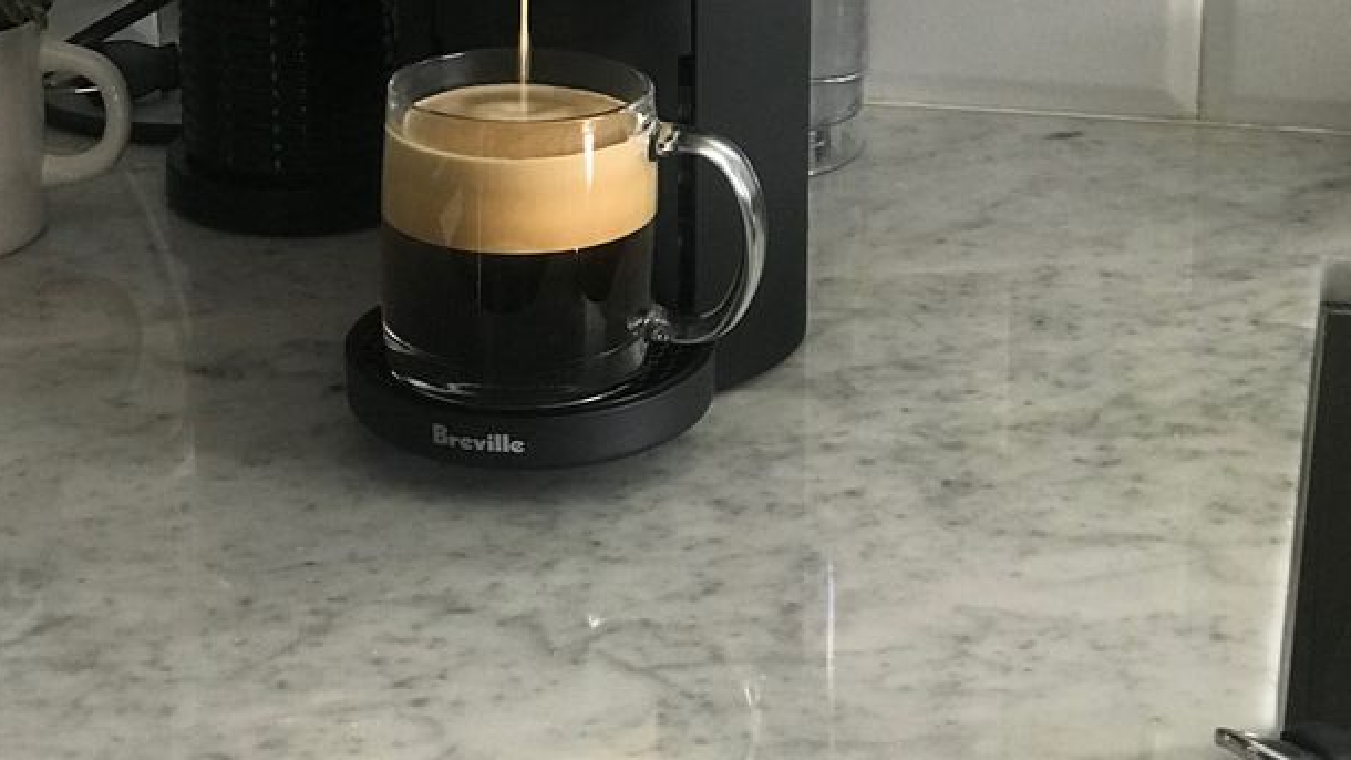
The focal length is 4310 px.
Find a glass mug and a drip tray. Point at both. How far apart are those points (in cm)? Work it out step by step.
Glass mug: at (534, 229), depth ~ 134.6 cm
Drip tray: at (526, 426), depth ~ 134.8 cm
Difference in the image plane ~ 6.2 cm
Depth difference = 134.8 - 134.6 = 0.2 cm
Total distance = sqrt(difference in the image plane**2 + depth difference**2) = sqrt(6.2**2 + 0.2**2) = 6.2 cm
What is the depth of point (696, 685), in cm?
125.4
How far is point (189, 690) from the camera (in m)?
1.249
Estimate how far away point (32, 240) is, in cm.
157.0
